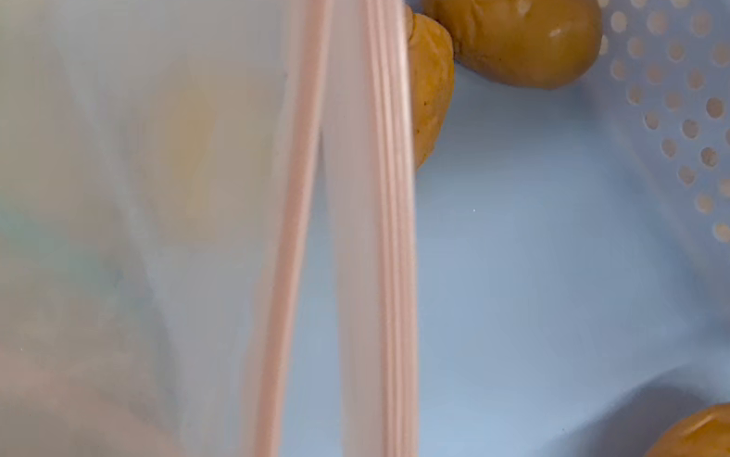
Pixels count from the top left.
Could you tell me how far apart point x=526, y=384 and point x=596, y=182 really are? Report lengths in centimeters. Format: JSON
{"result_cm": 10.6}
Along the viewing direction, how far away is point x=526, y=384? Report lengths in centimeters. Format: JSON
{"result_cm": 30.2}
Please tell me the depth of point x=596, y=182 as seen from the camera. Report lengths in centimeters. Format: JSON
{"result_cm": 34.6}
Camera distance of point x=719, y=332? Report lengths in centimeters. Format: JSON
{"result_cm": 32.5}
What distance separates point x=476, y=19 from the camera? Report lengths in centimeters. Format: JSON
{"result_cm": 32.2}
